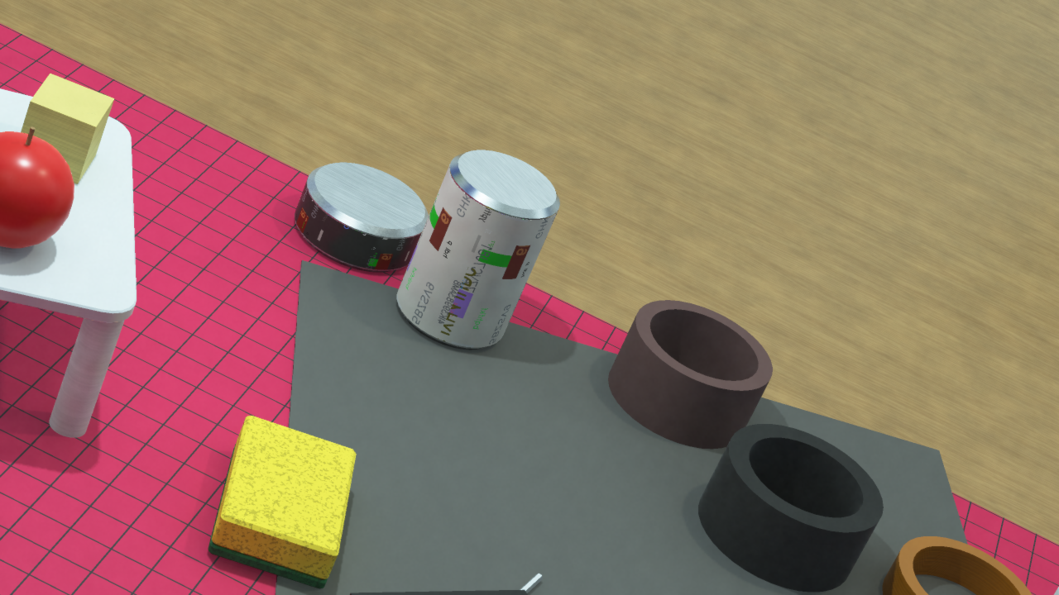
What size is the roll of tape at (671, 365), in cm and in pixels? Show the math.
Actual size ≈ 9.3 cm
Opposite edges: (624, 342), (754, 407)
Size in pixels = sqrt((754 - 624)^2 + (407 - 342)^2) = 145 px
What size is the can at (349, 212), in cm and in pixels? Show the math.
Actual size ≈ 8.2 cm
Opposite edges: (302, 193), (418, 240)
Size in pixels = sqrt((418 - 302)^2 + (240 - 193)^2) = 125 px
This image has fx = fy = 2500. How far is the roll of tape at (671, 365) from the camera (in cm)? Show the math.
Distance from the camera = focal length * actual size / size in pixels = 2500 * 9.3 / 145 = 160.3 cm
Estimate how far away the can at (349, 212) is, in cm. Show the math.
Distance from the camera = focal length * actual size / size in pixels = 2500 * 8.2 / 125 = 164.0 cm
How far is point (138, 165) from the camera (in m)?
1.64
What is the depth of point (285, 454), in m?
1.38
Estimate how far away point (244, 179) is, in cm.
167.7
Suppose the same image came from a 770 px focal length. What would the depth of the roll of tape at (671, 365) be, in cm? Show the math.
Distance from the camera = focal length * actual size / size in pixels = 770 * 9.3 / 145 = 49.4 cm
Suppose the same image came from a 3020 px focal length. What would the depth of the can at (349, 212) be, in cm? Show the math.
Distance from the camera = focal length * actual size / size in pixels = 3020 * 8.2 / 125 = 198.1 cm
